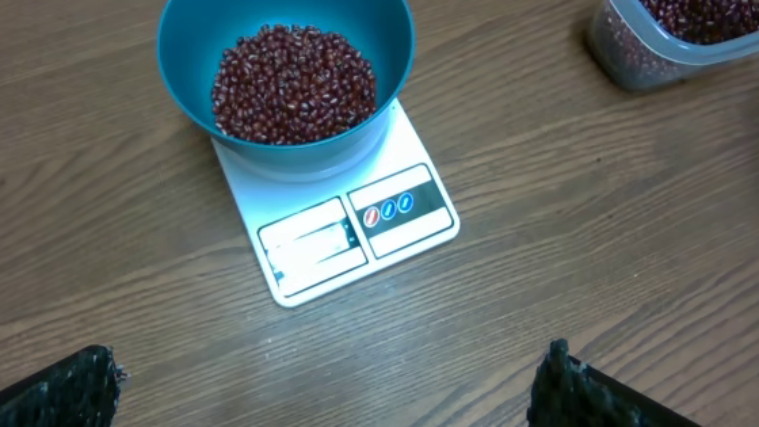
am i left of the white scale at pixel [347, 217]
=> yes
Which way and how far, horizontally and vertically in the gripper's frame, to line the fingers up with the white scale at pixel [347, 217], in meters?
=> right 0.012, down 0.074
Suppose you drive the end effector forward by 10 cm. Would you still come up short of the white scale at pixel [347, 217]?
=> yes
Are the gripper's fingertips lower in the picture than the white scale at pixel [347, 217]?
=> yes
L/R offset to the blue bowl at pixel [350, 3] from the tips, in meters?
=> right 0.014
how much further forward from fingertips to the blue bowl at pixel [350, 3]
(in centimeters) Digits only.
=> 30.0
